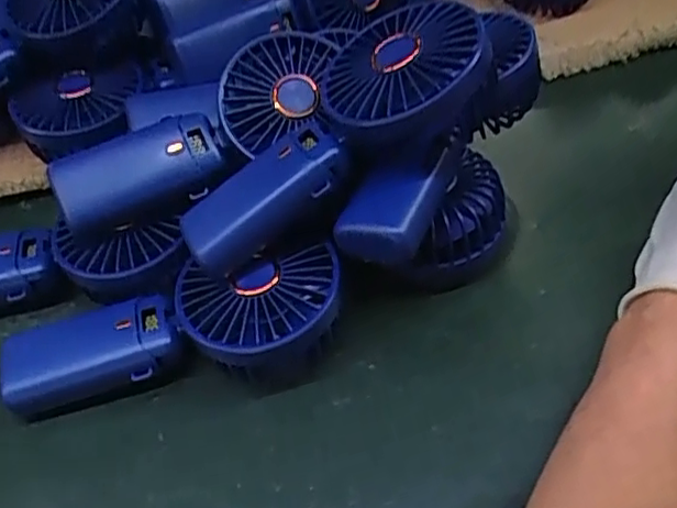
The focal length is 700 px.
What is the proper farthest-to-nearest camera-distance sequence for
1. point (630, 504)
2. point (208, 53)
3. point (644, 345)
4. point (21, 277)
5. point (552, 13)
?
point (552, 13)
point (208, 53)
point (21, 277)
point (644, 345)
point (630, 504)

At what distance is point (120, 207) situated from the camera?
0.385m

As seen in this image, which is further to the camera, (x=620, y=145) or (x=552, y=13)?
(x=552, y=13)

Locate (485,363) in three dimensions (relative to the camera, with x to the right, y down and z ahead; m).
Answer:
(0.079, 0.059, 0.377)

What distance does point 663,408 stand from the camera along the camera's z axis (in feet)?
0.948

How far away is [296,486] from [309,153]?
0.536 ft

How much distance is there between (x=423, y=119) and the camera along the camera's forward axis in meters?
0.337

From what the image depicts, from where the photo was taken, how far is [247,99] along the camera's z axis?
0.396 m

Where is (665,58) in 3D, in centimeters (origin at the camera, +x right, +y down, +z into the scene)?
(24.1, -14.4, 51.7)

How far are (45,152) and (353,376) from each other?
258 mm

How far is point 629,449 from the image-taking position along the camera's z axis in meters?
0.279

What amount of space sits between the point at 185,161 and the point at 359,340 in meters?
0.138

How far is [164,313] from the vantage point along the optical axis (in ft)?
1.230

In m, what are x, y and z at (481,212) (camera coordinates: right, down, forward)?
(0.082, -0.023, 0.399)

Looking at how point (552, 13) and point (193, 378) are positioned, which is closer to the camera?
point (193, 378)

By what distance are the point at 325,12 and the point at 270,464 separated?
28.5 centimetres

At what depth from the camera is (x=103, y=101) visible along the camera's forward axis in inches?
17.61

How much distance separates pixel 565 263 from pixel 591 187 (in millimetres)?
67

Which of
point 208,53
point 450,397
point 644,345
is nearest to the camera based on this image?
point 644,345

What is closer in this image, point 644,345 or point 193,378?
point 644,345

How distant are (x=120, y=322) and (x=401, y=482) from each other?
0.165 metres

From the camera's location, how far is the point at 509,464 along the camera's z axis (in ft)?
1.097

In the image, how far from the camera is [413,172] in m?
0.363
